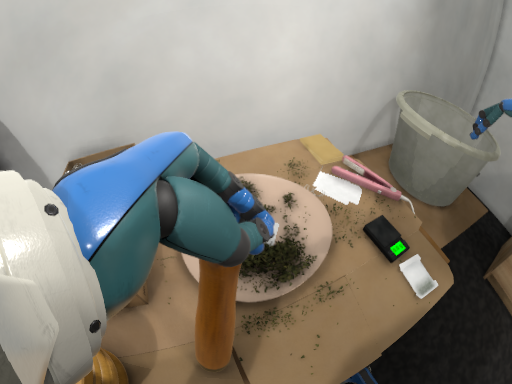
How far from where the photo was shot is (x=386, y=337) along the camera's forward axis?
28.7 centimetres

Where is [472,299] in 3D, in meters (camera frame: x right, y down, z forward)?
(1.143, 0.567, 0.800)

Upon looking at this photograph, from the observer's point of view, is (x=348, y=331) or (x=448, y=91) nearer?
(x=348, y=331)

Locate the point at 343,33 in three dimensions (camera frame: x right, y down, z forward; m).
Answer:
(0.243, -0.440, 0.532)

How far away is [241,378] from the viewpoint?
25.8 cm

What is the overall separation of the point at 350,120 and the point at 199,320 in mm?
795

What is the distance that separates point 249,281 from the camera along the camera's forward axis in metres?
0.358

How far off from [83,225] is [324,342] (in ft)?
1.161

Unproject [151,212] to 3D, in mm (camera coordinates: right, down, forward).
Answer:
(-33, 6, 70)

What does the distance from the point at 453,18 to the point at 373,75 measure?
0.599m

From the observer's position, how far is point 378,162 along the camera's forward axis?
882mm

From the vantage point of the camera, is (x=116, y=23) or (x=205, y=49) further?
(x=205, y=49)

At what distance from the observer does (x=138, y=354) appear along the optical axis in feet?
0.885

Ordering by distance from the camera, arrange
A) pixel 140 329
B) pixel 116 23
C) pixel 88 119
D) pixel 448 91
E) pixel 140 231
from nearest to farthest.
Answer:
1. pixel 140 231
2. pixel 140 329
3. pixel 116 23
4. pixel 88 119
5. pixel 448 91

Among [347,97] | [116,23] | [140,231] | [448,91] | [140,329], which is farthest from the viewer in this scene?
[448,91]

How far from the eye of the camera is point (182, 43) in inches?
16.52

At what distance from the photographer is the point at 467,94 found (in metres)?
1.025

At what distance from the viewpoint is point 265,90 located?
0.580 m

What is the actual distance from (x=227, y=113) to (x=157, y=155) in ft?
1.732

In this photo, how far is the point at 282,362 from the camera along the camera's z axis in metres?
0.275

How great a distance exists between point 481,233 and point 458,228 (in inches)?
36.27

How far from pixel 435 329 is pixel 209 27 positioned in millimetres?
1374
